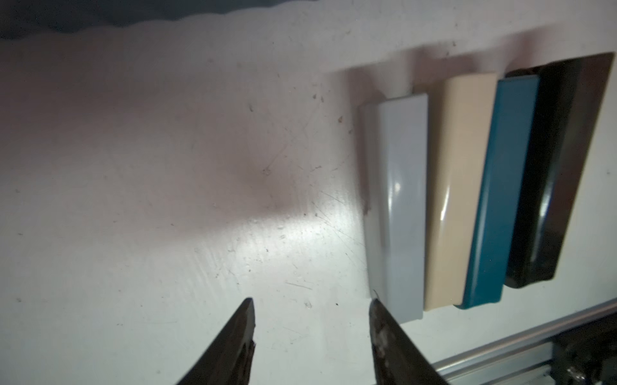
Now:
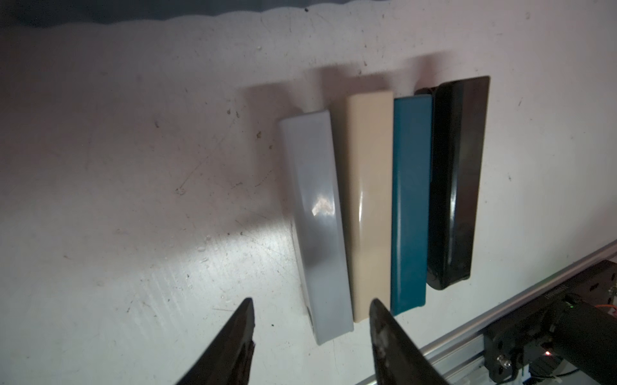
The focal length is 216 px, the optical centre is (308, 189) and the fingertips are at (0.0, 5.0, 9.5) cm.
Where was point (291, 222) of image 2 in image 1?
[366, 208]
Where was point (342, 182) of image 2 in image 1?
[431, 169]
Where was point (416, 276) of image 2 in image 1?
[494, 271]
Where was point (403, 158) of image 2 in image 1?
[498, 146]
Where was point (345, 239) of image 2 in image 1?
[426, 228]
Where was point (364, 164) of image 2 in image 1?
[456, 151]
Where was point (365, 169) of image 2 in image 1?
[456, 157]
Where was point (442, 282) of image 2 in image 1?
[520, 281]
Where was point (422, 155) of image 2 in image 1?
[518, 143]
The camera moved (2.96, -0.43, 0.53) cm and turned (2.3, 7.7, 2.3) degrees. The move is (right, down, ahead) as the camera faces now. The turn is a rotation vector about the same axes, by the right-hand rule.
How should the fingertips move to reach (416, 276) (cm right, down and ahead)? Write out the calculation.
In image 1: (494, 271)
Lens distortion: small
Without the rotation = (494, 271) rotated by (-2.3, -7.7, -2.3) degrees = (454, 266)
Disparity in x = 454 - 416 = 38 px
Pixels from centre = 454 - 308 = 146 px
Depth = (focal length * move right - pixels from centre * move ahead) / disparity = (216 * 2.96 - 146 * 0.53) / 38 = (639.36 - 77.38) / 38 = 561.98 / 38 = 14.8 cm
Right of the camera ~ 7.4 cm
Down from the camera ~ 5.6 cm
Offset = (right, down, depth) - fingertips = (7.4, 5.6, 14.8) - (0.0, 5.0, 9.5) = (7.4, 0.6, 5.3) cm
Between the fingers? no
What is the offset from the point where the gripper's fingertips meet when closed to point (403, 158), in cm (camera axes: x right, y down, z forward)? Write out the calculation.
In image 1: (498, 146)
Lens distortion: small
Without the rotation = (498, 146) rotated by (-2.3, -7.7, -2.3) degrees = (449, 152)
Disparity in x = 449 - 403 = 46 px
Pixels from centre = 449 - 308 = 141 px
Depth = (focal length * move right - pixels from centre * move ahead) / disparity = (216 * 2.96 - 141 * 0.53) / 46 = (639.36 - 74.73) / 46 = 564.63 / 46 = 12.3 cm
Right of the camera ~ 5.4 cm
Down from the camera ~ -1.6 cm
Offset = (right, down, depth) - fingertips = (5.4, -1.6, 12.3) - (0.0, 5.0, 9.5) = (5.4, -6.6, 2.8) cm
Between the fingers? no
